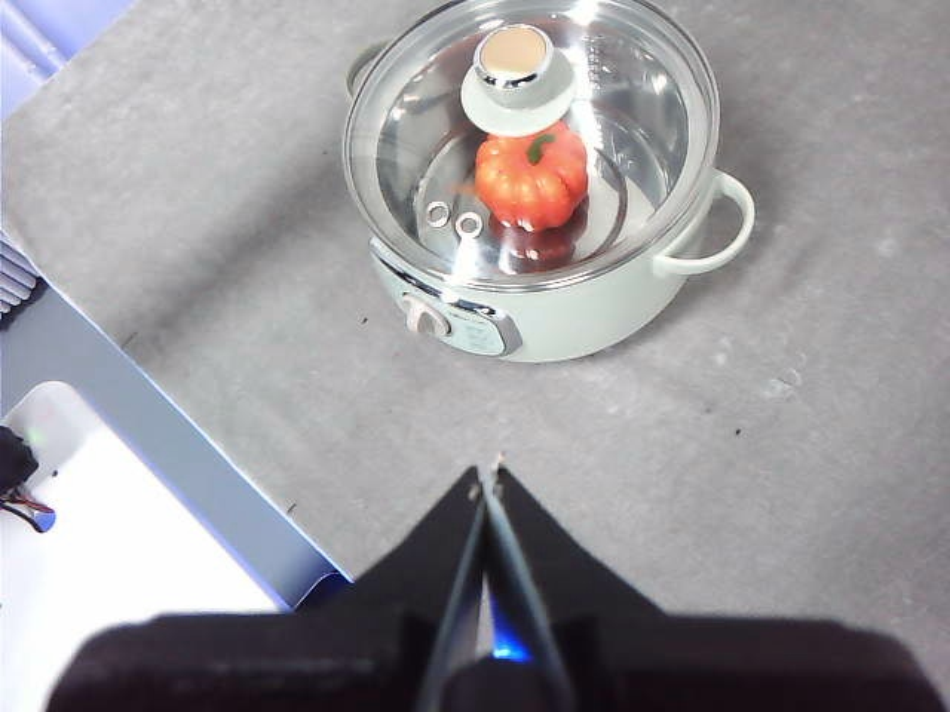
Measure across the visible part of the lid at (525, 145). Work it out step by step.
Real size ≈ 24.1 cm
Edges: (345, 145), (716, 145)
Apparent size = 716 - 345 = 371 px
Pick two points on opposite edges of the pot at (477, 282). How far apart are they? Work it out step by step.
Real size ≈ 22.3 cm
Edges: (370, 226), (717, 115)
Apparent size = √((717 - 370)² + (226 - 115)²) = 364 px
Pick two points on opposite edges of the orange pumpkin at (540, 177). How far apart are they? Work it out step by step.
Real size ≈ 8.0 cm
Edges: (475, 191), (584, 169)
Apparent size = √((584 - 475)² + (191 - 169)²) = 111 px
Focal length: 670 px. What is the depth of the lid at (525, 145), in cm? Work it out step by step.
Distance from the camera = focal length · real size / apparent size = 670 · 24.1 / 371 = 43.5 cm
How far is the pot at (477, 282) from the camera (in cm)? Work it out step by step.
Distance from the camera = focal length · real size / apparent size = 670 · 22.3 / 364 = 41.0 cm
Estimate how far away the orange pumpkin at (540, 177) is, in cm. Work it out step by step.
Distance from the camera = focal length · real size / apparent size = 670 · 8.0 / 111 = 48.3 cm
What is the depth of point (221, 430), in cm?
53.4
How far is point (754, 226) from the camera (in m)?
0.531
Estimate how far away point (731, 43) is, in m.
0.601
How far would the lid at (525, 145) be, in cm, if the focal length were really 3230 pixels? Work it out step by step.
Distance from the camera = focal length · real size / apparent size = 3230 · 24.1 / 371 = 209.8 cm
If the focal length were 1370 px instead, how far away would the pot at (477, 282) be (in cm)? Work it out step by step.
Distance from the camera = focal length · real size / apparent size = 1370 · 22.3 / 364 = 83.9 cm
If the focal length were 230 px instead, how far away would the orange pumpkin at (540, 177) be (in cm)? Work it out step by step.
Distance from the camera = focal length · real size / apparent size = 230 · 8.0 / 111 = 16.6 cm
